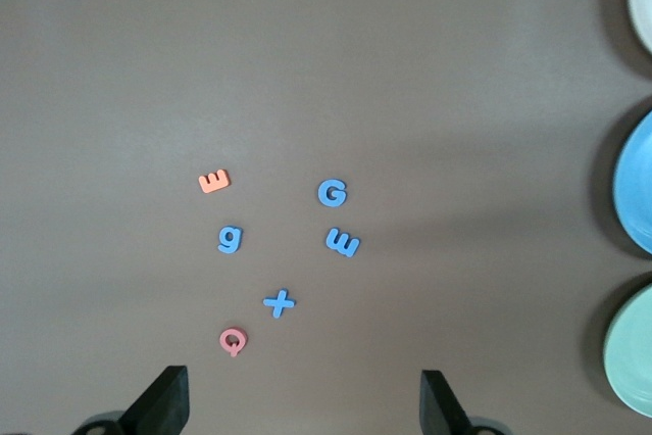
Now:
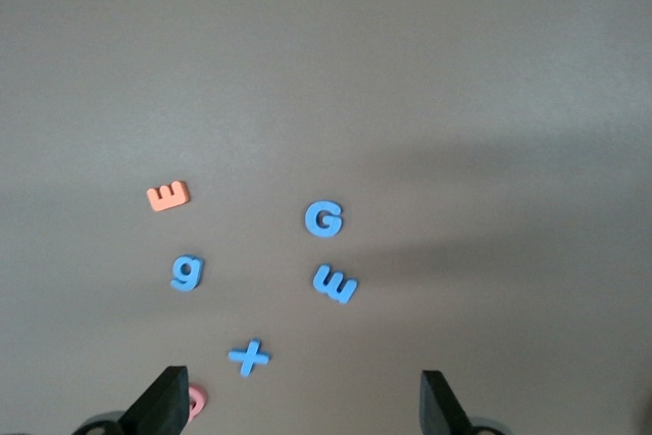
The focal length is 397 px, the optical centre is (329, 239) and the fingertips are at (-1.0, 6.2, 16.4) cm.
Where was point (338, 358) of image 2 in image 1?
[347, 301]
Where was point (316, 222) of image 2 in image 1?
[326, 195]
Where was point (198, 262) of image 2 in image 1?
[238, 231]
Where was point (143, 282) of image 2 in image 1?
[196, 248]
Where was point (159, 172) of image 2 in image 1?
[207, 163]
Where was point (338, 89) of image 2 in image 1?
[339, 94]
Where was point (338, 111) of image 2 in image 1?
[340, 111]
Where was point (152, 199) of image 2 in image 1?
[202, 184]
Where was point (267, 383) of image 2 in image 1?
[294, 323]
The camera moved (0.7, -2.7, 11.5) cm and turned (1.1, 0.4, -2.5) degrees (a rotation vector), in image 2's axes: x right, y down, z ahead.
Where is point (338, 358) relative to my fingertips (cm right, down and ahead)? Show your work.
In image 1: (347, 301)
Lens distortion: small
Corrected for the turn = (347, 301) rotated by (-1.1, -0.4, 2.5) degrees = (341, 309)
Shift in y = 309 − 358 = -49 px
Pixels from centre = 309 − 239 = 70 px
Depth = (focal length × move down − pixels from centre × move ahead) / shift = (397 × (-2.7) − 70 × 11.5) / (-49) = (-1071.9 − 805) / (-49) = -1876.9 / (-49) = 38.3 cm
Right of the camera = (x − centre x) × depth / focal length = (338 − 329) × 38.3 / 397 = 0.9 cm
Down from the camera = (y − centre y) × depth / focal length = (358 − 239) × 38.3 / 397 = 11.5 cm
From the fingertips = (right, down, depth) − fingertips = (0.9, 11.5, 38.3) − (-1.0, 6.2, 16.4) = (1.9, 5.3, 21.9) cm
Between the fingers? no
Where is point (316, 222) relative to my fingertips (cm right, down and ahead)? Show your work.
In image 1: (326, 195)
Lens distortion: small
Corrected for the turn = (326, 195) rotated by (-1.1, -0.4, 2.5) degrees = (325, 203)
Shift in y = 203 − 222 = -19 px
Pixels from centre = 203 − 239 = -36 px
Depth = (focal length × move down − pixels from centre × move ahead) / shift = (397 × (-2.7) − (-36) × 11.5) / (-19) = (-1071.9 − (-414)) / (-19) = -657.9 / (-19) = 34.6 cm
Right of the camera = (x − centre x) × depth / focal length = (316 − 329) × 34.6 / 397 = -1.1 cm
Down from the camera = (y − centre y) × depth / focal length = (222 − 239) × 34.6 / 397 = -1.5 cm
From the fingertips = (right, down, depth) − fingertips = (-1.1, -1.5, 34.6) − (-1.0, 6.2, 16.4) = (-0.1, -7.7, 18.2) cm
Between the fingers? no
